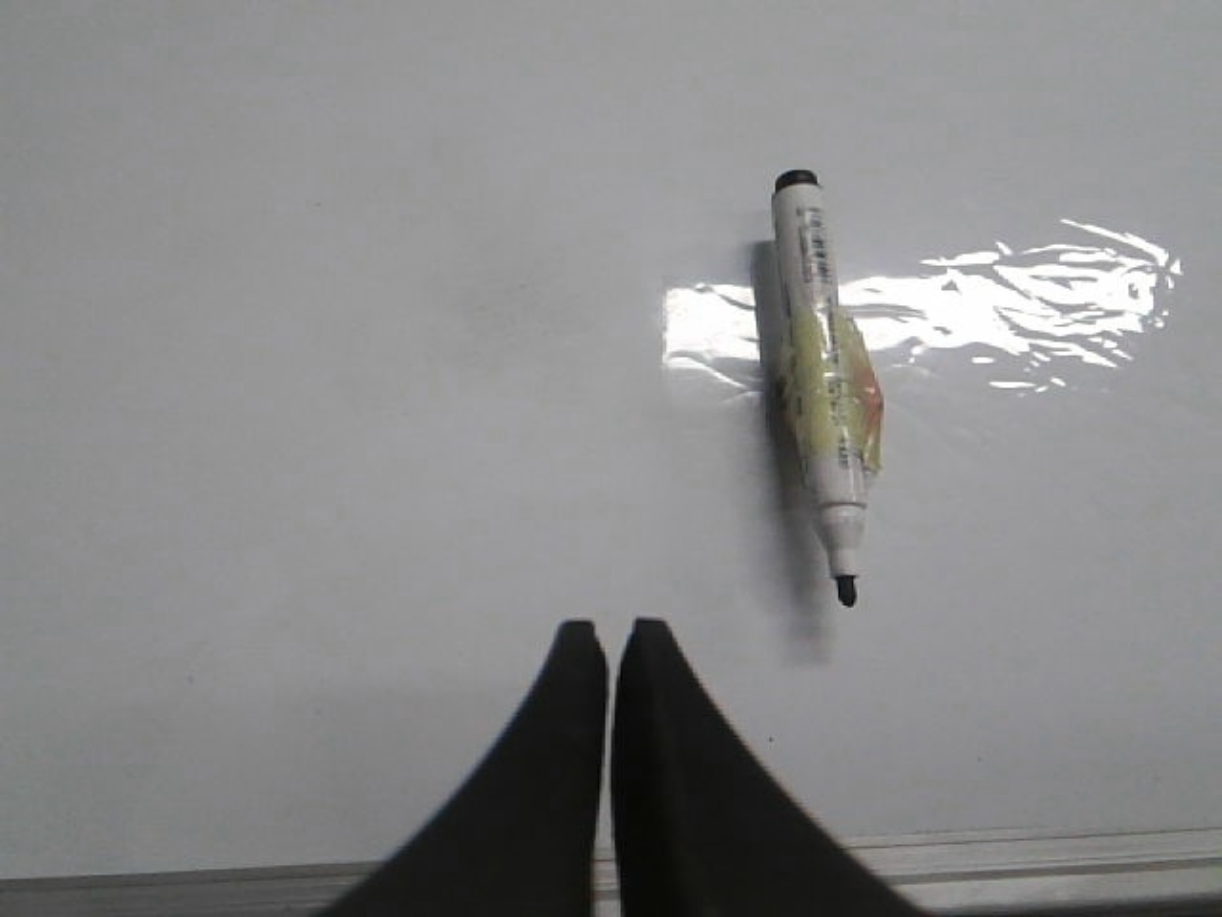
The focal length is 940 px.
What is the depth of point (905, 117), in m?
0.325
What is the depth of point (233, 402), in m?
0.280
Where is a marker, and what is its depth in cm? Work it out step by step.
Position in the image: (825, 377)
Edges: (781, 399), (871, 373)
Size in pixels = √((871 - 781)² + (399 - 373)²) = 94 px
Actual size ≈ 2.7 cm
Distance = focal length · actual size / size in pixels = 940 · 2.7 / 94 = 27.0 cm
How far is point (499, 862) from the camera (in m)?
0.066
